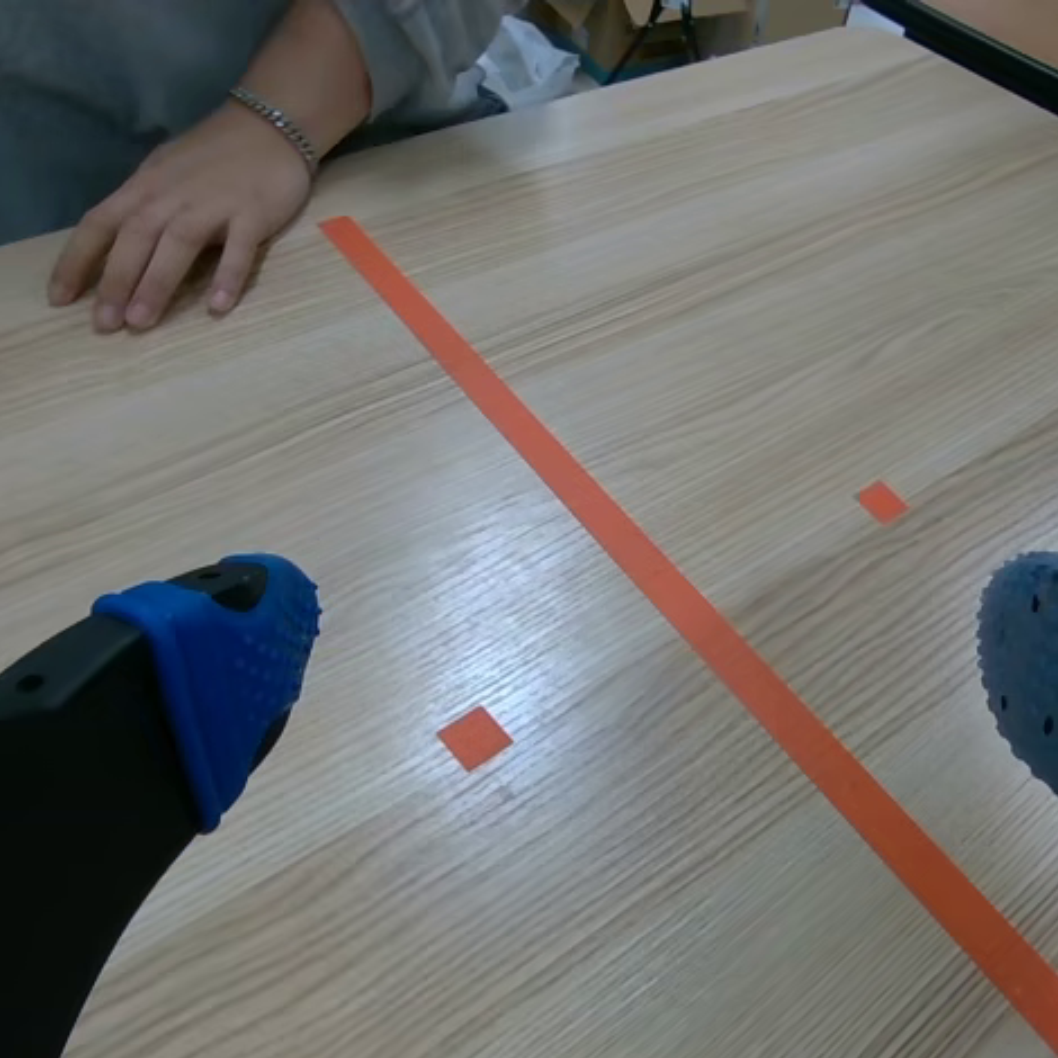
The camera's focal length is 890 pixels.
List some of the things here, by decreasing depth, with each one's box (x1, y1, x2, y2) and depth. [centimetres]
- white plastic bag: [477, 16, 579, 108], 67.3 cm
- orange tape square: [858, 482, 909, 524], 40.7 cm
- orange tape square: [437, 707, 513, 772], 31.9 cm

